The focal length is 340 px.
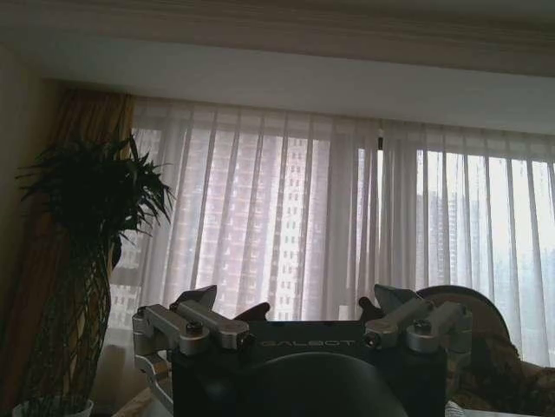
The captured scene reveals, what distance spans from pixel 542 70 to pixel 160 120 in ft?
8.157

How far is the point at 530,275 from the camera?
2.486 meters

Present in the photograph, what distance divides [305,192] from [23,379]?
214.5cm

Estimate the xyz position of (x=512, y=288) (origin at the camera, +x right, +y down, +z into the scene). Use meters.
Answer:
(1.696, 0.562, 2.464)

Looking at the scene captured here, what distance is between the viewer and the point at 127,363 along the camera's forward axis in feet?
7.537

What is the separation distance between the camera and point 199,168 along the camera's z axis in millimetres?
2581

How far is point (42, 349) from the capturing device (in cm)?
160.8

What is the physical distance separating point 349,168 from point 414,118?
0.577m

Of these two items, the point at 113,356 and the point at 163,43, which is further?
the point at 113,356

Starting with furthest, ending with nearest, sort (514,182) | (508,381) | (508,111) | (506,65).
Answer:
(514,182) > (508,111) > (506,65) > (508,381)

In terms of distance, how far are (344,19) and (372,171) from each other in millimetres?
1134

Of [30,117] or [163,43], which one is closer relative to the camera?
[163,43]

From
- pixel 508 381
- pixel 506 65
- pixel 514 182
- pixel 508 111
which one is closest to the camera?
pixel 508 381

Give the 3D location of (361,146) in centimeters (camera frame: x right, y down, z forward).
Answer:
(64.2, -50.8, 266.4)

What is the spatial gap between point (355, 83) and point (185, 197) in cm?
141.9

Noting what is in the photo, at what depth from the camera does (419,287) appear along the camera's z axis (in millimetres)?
2334

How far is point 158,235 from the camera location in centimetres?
248.1

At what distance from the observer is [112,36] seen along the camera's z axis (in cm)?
182.6

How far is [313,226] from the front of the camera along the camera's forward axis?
2517 mm

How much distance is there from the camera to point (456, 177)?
2649mm

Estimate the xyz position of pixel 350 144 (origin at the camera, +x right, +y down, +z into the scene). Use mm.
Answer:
(559, -521, 2658)

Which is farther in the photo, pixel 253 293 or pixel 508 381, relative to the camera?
pixel 253 293

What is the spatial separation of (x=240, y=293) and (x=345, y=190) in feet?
3.537
